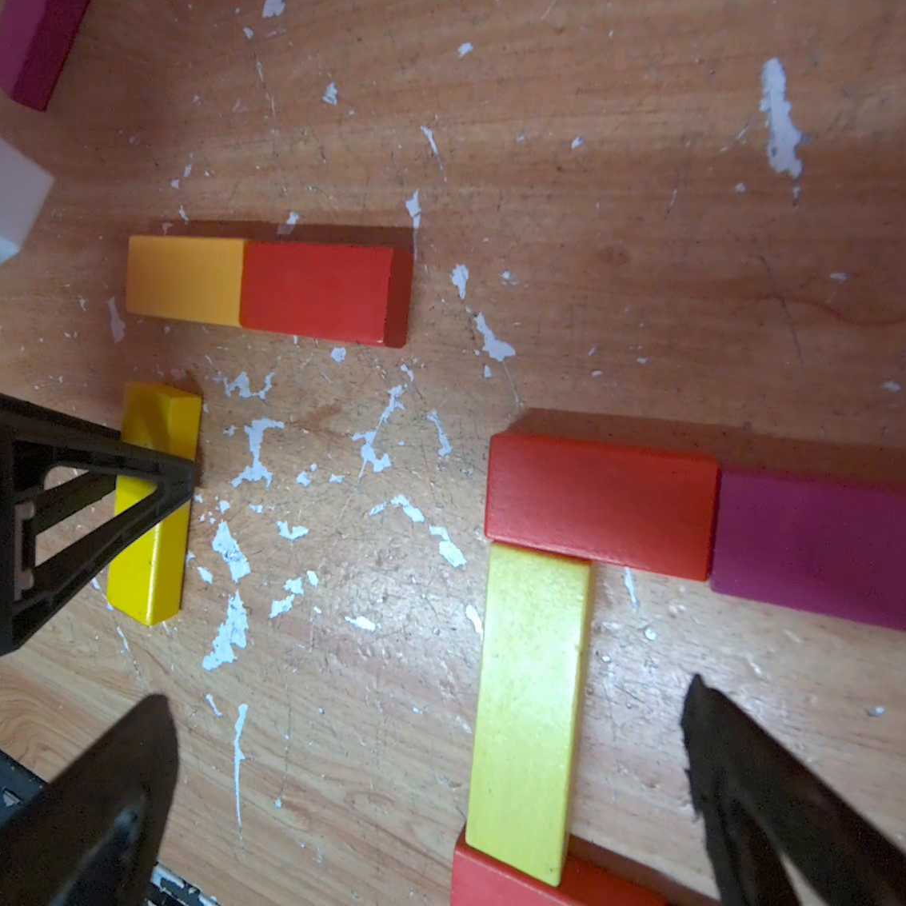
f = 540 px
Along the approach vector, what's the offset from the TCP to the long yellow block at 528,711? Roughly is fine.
41 mm
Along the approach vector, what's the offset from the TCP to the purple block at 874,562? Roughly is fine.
31 mm
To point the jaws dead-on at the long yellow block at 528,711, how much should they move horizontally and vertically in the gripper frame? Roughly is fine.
27 mm to the right, 52 mm down
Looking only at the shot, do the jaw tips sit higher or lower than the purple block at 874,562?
lower
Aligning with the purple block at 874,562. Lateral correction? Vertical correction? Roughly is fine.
97 mm to the right, 8 mm up
